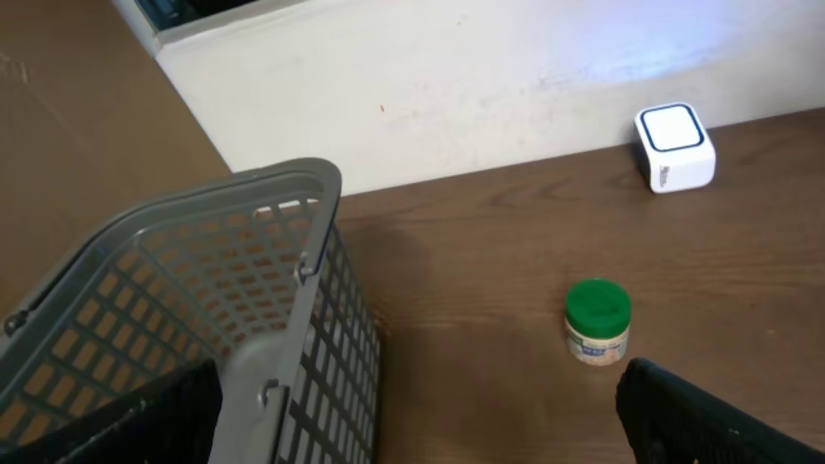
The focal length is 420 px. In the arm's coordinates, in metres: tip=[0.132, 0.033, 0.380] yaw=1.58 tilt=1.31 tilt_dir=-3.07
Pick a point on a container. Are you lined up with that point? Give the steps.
Container: at (597, 315)
Going straight down, the gripper lands: below the picture
Error right in the picture ≈ 0.119 m
Error up in the picture ≈ 0.221 m
Picture right, in the arm's axes = (cos(yaw), sin(yaw)) = (cos(1.58), sin(1.58)) = (-0.009, 1.000)
Picture up, in the arm's axes = (-sin(yaw), cos(yaw)) = (-1.000, -0.009)
Move = error right × picture right + error up × picture up = 0.119 × (-0.009, 1.000) + 0.221 × (-1.000, -0.009) = (-0.222, 0.117) m
New position = tip + move = (0.132, 0.033) + (-0.222, 0.117) = (-0.090, 0.150) m
Distance to move = √((-0.222)² + 0.117²) = 0.251 m
Lined up (within 0.02 m)? 0.251 ≥ 0.02, so no
